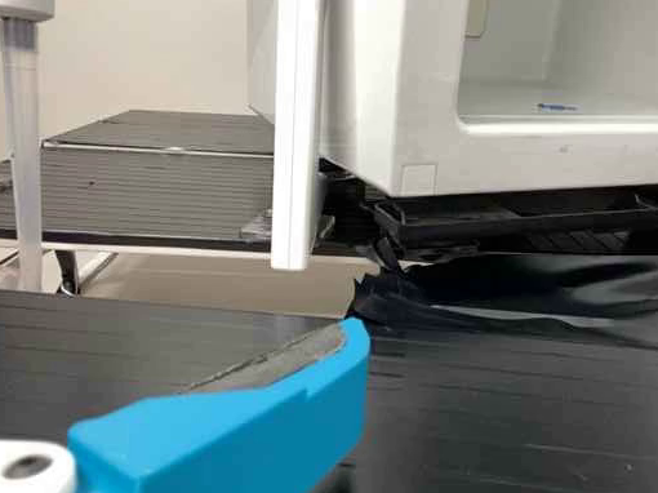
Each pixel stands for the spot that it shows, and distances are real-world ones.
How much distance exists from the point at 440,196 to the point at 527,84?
340 millimetres

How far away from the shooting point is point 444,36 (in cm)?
25.0

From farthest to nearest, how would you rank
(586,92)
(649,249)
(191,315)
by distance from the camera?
(586,92) > (649,249) > (191,315)

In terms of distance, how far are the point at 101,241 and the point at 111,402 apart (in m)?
0.169

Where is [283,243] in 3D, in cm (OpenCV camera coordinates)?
(-2.1, -0.1, 27.1)

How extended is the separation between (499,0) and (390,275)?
0.406m

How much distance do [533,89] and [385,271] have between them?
0.325 meters

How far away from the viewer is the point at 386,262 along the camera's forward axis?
0.310 meters

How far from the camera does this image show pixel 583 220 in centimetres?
30.8

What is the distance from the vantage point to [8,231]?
13.83 inches

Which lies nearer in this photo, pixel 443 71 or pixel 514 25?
pixel 443 71

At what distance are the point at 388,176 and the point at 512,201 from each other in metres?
0.080

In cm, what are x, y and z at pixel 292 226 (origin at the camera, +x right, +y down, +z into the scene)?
(-1.7, -0.9, 26.9)

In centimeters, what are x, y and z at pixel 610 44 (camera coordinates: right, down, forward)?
(24.9, -17.8, 51.0)

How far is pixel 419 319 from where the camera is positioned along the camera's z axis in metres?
0.263

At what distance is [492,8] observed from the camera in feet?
1.882

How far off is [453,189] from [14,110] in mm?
211

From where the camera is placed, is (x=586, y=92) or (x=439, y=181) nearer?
(x=439, y=181)

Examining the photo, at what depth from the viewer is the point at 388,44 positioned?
252 mm

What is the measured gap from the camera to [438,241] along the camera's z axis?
28.2 centimetres

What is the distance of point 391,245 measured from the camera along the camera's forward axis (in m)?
0.309

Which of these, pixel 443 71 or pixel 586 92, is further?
pixel 586 92

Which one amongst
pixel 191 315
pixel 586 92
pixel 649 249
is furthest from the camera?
pixel 586 92
